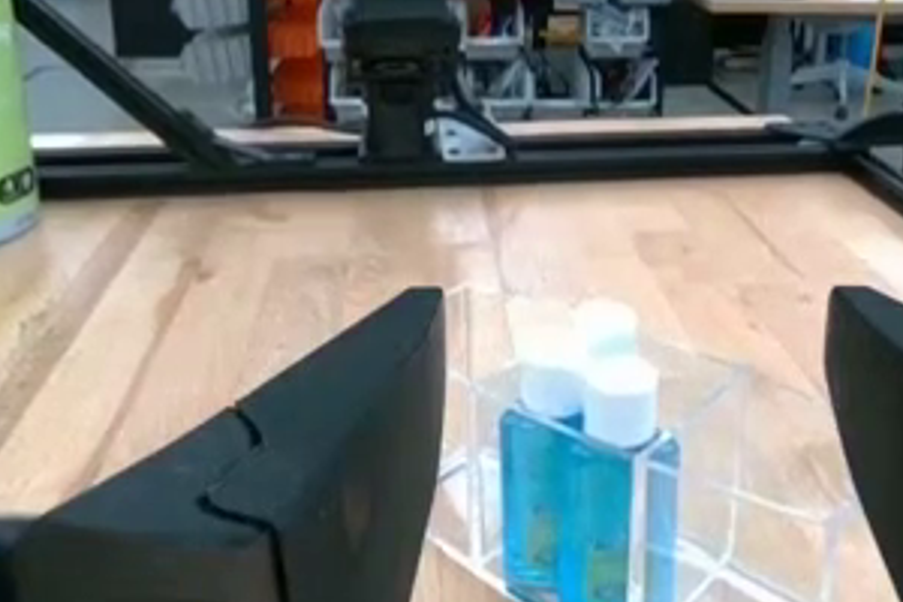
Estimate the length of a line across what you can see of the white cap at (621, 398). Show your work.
True size ≈ 2.7 cm
Edges: (621, 356), (621, 446)
Size in the image = 446 - 356 = 90 px
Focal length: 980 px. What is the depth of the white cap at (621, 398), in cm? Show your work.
Distance from the camera = focal length · true size / size in the image = 980 · 2.7 / 90 = 29.4 cm
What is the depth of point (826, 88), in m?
4.37
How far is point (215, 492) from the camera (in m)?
0.06
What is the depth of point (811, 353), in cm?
50.9
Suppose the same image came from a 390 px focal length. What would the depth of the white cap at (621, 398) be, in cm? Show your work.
Distance from the camera = focal length · true size / size in the image = 390 · 2.7 / 90 = 11.7 cm
